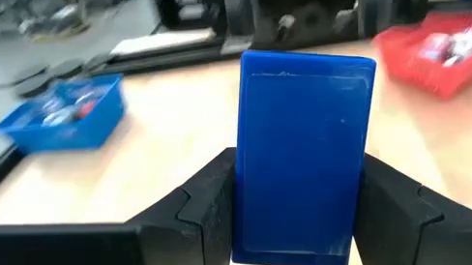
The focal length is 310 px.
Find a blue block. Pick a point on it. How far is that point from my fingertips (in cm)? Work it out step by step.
Where the fingertips would meet: at (287, 157), depth ≈ 11.0 cm
Blue block: at (306, 91), depth ≈ 7.9 cm
Forward = object depth − fingertip depth = 7.9 − 11.0 = -3.1 cm
Right of the fingertips ≈ 0.2 cm
Down from the fingertips ≈ -2.2 cm
Distance = √(forward² + right² + down²) = √((-3.1)² + 0.2² + (-2.2)²) = 3.8 cm
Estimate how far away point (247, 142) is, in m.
0.082
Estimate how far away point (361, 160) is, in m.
0.082
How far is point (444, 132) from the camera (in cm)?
32.6
